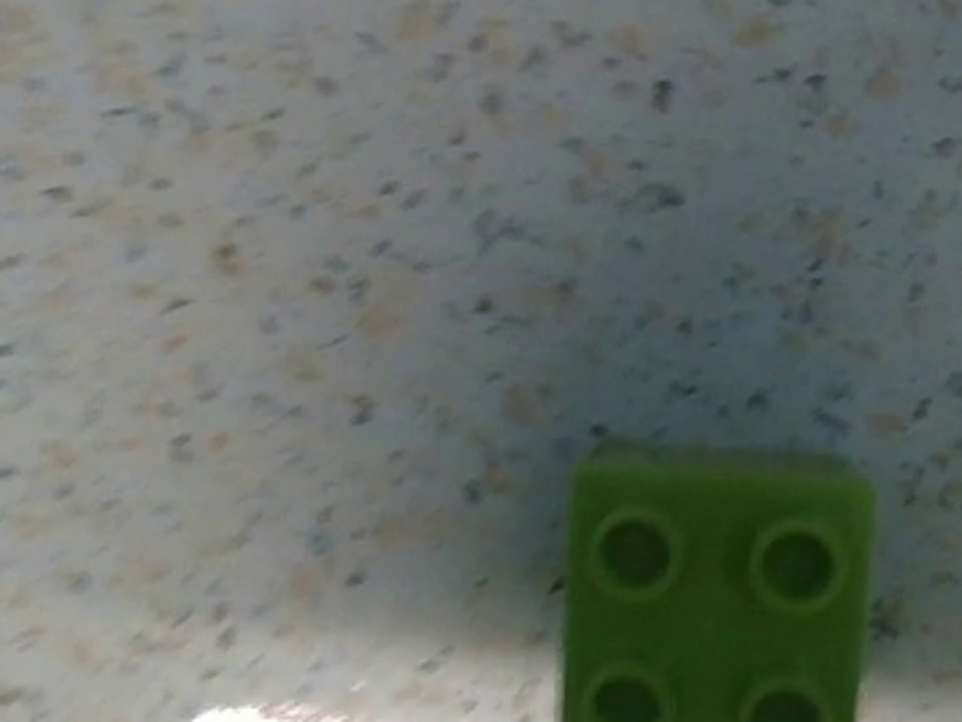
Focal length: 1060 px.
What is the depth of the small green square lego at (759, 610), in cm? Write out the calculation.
Real size ~ 3.1 cm
Edges: (566, 594), (865, 619)
Size in pixels = sqrt((865 - 566)**2 + (619 - 594)**2) = 300 px
Depth = focal length * real size / size in pixels = 1060 * 3.1 / 300 = 11.0 cm
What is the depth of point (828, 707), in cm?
10.7
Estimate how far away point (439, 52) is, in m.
0.13
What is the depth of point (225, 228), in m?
0.13
